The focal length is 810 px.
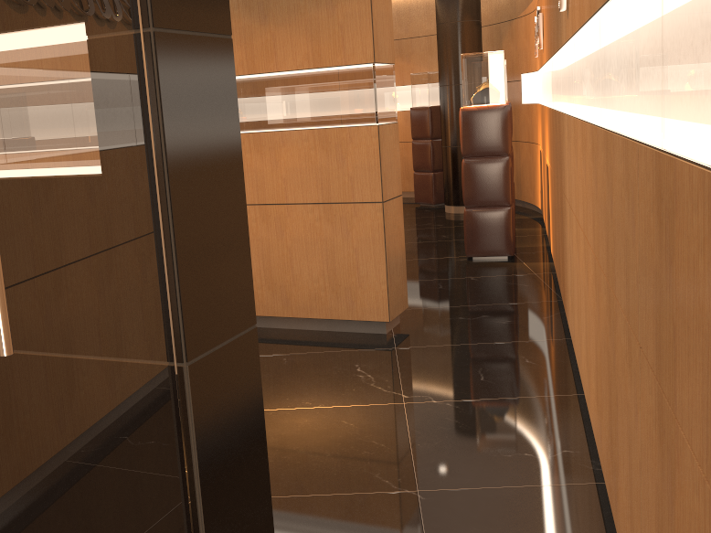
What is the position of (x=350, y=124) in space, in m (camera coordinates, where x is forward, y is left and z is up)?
(5.42, 0.03, 0.95)

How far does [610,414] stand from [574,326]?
6.01ft

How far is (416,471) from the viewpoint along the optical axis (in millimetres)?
3577

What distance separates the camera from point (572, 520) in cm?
311

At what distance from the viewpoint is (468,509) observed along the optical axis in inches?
127

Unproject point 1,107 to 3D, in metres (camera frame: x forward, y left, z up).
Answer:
(1.43, 0.64, 0.29)

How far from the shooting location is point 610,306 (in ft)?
9.00

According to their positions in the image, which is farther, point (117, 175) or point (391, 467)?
point (391, 467)

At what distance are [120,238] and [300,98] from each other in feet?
12.5

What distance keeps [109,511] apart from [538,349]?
376cm

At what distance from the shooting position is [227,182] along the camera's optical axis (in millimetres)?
2343

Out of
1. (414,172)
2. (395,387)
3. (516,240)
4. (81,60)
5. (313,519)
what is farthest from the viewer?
(414,172)

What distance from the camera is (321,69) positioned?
5.42m

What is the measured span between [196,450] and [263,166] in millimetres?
3710

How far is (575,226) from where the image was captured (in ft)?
14.2

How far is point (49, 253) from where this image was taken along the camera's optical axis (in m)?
1.58

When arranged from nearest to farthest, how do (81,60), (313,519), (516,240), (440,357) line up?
1. (81,60)
2. (313,519)
3. (440,357)
4. (516,240)

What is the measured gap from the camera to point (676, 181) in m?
1.54

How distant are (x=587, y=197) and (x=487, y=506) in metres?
1.36

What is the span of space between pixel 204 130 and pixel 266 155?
3.50 metres

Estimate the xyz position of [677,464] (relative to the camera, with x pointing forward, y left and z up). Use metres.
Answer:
(1.64, -0.63, -0.39)

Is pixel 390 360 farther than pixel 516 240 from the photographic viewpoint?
No

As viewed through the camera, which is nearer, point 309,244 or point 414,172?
point 309,244
